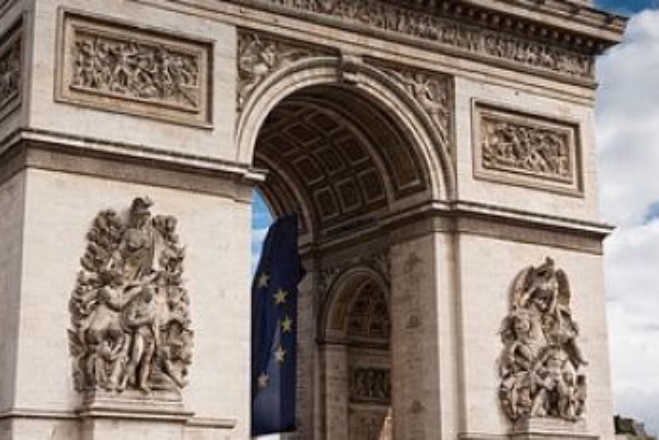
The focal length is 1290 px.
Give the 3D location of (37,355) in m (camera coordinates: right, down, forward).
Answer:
(-6.08, 2.82, 26.58)

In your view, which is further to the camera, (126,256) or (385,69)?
(385,69)

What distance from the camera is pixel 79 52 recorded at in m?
28.6

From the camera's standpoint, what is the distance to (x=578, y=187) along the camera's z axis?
1438 inches

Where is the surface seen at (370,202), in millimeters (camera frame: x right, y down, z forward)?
(1131, -483, 36292)

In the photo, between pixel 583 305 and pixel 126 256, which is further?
pixel 583 305

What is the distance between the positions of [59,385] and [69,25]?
804cm

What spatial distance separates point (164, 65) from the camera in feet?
98.0

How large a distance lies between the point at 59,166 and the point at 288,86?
6.69 metres

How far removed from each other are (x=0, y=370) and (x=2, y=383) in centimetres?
35

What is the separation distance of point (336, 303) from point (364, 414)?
337 cm

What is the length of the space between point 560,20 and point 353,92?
23.1 feet

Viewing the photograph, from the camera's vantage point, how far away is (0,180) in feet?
94.5

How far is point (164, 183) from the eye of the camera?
2915 cm

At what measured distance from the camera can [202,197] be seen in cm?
2970

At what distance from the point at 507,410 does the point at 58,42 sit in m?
14.4

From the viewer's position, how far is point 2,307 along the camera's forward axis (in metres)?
27.4

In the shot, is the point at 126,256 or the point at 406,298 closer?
the point at 126,256

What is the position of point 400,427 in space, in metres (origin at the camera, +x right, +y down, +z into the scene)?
(1.82, 5.33, 33.62)

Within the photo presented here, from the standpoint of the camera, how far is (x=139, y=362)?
27494 millimetres

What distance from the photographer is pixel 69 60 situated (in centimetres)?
2840
